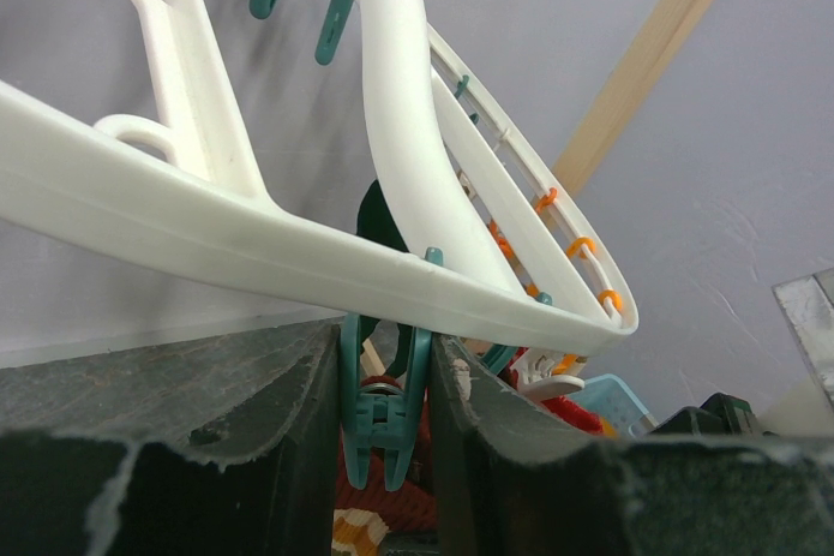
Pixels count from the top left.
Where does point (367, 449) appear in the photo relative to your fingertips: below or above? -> In the photo, point (367, 449) is below the fingertips.
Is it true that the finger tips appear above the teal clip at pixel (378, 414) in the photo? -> Yes.
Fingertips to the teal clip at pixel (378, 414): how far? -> It's 0.025 metres.
